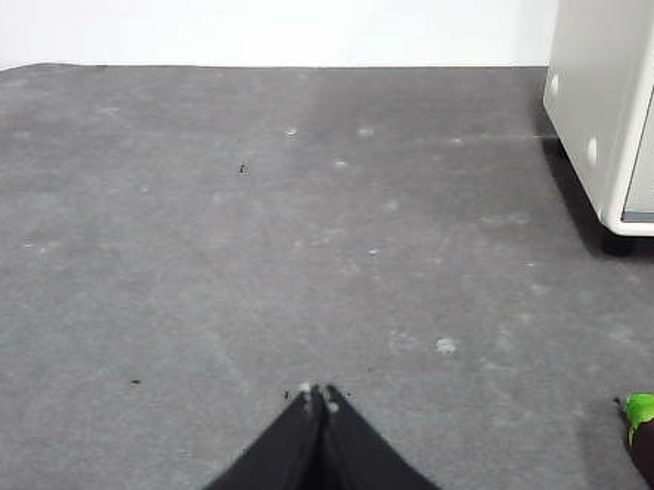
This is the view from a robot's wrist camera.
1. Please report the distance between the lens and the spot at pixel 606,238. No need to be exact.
The estimated depth of the spot at pixel 606,238 from the camera is 41 centimeters.
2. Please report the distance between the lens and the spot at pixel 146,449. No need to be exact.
The estimated depth of the spot at pixel 146,449 from the camera is 28 centimeters.
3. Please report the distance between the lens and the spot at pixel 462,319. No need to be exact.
The estimated depth of the spot at pixel 462,319 from the camera is 35 centimeters.
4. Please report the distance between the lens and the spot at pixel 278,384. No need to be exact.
The estimated depth of the spot at pixel 278,384 from the camera is 31 centimeters.
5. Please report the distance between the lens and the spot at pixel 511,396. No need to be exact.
The estimated depth of the spot at pixel 511,396 from the camera is 30 centimeters.
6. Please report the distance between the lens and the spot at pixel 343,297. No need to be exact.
The estimated depth of the spot at pixel 343,297 from the camera is 37 centimeters.
